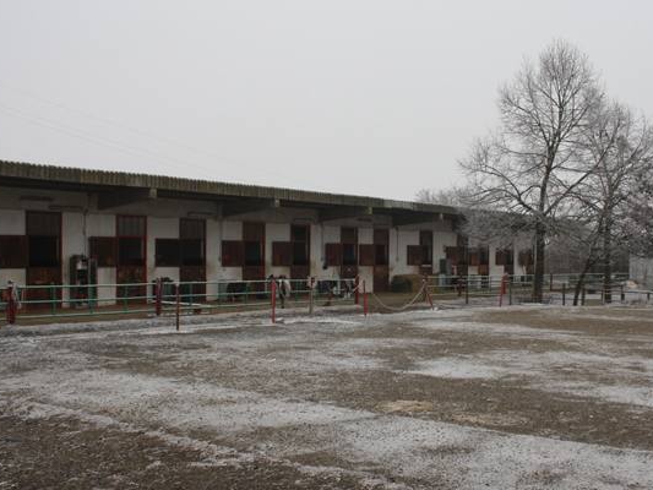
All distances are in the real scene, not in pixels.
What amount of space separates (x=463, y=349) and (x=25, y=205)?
1514cm

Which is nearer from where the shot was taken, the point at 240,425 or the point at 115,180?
the point at 240,425

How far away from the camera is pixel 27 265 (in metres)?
21.5

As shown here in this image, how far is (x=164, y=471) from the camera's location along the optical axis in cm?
560

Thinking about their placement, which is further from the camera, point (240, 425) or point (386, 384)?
point (386, 384)

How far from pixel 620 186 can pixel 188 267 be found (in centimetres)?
2002

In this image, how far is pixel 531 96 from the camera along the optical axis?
99.7ft

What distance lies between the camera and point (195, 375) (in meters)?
10.0

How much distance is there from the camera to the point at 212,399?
27.2 ft

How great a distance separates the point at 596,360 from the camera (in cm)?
1129

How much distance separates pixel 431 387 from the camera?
354 inches

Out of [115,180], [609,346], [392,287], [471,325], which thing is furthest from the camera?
[392,287]

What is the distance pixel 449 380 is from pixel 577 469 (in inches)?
164

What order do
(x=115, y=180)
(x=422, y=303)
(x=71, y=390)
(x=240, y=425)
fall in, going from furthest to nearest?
(x=422, y=303) → (x=115, y=180) → (x=71, y=390) → (x=240, y=425)

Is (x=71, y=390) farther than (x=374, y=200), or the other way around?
(x=374, y=200)

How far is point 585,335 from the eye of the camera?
15.4 metres

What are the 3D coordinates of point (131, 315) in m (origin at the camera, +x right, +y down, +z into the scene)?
(-5.66, 2.06, 19.85)

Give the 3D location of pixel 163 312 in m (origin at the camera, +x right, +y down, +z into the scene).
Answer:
(-4.95, 2.08, 20.70)

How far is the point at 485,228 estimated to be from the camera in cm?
2984

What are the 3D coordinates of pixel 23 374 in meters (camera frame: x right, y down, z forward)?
(-4.43, 1.90, 10.10)

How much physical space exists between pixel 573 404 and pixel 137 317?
14085 millimetres

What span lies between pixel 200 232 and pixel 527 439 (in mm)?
20857

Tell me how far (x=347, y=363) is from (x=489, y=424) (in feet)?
14.6
